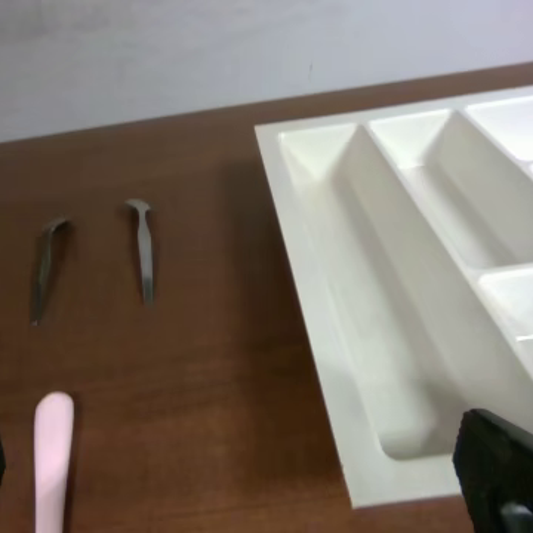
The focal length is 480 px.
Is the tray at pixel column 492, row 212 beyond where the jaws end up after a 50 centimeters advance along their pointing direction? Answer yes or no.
no

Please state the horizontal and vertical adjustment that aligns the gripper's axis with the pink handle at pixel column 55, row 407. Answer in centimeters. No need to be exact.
10 centimeters left; 12 centimeters down

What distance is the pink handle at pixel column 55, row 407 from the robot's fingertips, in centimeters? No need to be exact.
21 centimeters

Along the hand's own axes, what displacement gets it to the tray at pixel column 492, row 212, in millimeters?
193 millimeters right; 48 millimeters down; 268 millimeters forward

